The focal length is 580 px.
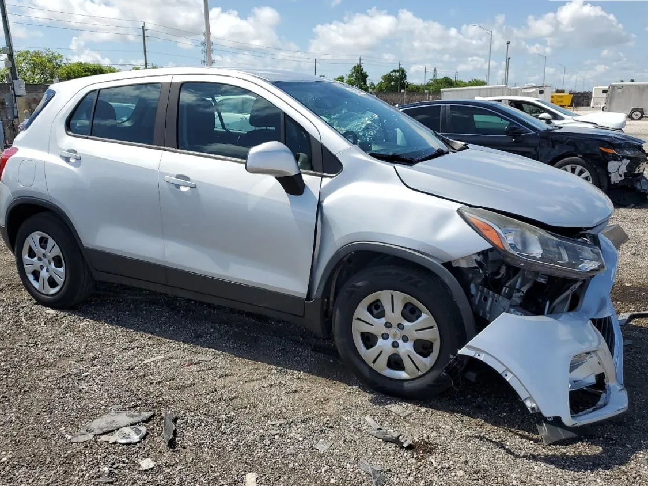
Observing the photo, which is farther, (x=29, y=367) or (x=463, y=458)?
(x=29, y=367)

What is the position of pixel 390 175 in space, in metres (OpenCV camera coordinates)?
(0.37, -0.38, 3.25)

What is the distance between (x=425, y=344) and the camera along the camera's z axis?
314 centimetres

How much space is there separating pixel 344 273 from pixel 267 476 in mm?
1236

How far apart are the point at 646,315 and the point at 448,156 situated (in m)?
2.19

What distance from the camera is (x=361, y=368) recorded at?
3.36 m

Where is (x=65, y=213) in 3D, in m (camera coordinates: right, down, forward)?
(-1.92, -0.22, 4.29)

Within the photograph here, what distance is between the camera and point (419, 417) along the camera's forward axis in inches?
125

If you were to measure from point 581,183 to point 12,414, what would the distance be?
143 inches

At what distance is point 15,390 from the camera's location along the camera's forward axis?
11.3 feet

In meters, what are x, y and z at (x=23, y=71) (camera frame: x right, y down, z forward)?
(-39.54, -22.53, 75.83)

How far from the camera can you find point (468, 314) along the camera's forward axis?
9.81 ft

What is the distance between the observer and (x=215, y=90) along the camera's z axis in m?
3.86

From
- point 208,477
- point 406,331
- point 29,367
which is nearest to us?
point 208,477

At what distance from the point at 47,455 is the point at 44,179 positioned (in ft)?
7.59

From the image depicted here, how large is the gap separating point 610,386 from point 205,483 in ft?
6.72

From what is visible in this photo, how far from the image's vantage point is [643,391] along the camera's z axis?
3.42m

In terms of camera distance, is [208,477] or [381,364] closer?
[208,477]

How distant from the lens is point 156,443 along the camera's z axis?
2928mm

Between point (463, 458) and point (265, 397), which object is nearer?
point (463, 458)

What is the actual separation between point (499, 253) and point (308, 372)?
4.84ft

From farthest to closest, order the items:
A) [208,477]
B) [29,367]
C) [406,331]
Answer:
[29,367] > [406,331] > [208,477]

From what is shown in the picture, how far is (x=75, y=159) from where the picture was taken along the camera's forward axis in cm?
425
